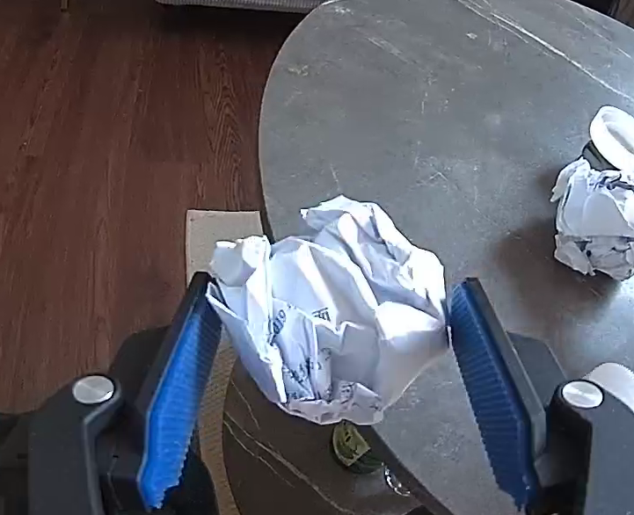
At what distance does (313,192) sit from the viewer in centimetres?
21.5

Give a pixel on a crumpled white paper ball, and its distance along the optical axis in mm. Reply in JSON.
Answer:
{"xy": [334, 315], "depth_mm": 111}

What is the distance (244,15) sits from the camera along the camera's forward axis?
122.3 centimetres

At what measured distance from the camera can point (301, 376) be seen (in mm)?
108

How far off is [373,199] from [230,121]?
825 mm

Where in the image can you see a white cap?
[617,380]

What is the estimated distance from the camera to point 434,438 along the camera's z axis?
0.164m

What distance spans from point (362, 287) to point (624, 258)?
0.476 feet

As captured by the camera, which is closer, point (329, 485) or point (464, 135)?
point (464, 135)

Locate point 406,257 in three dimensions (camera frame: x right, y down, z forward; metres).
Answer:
(0.020, 0.000, 0.120)

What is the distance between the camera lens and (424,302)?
0.116 m

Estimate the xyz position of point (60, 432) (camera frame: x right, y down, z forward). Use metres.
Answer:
(-0.037, 0.027, 0.070)

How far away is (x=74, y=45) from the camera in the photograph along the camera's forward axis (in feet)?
3.387

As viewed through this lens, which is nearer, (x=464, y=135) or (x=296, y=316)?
(x=296, y=316)

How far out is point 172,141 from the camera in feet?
3.058

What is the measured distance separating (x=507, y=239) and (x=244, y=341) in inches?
5.97

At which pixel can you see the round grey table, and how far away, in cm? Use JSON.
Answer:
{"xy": [453, 94], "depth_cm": 27.9}

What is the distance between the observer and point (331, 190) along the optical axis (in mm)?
218

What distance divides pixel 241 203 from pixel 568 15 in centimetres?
60.4
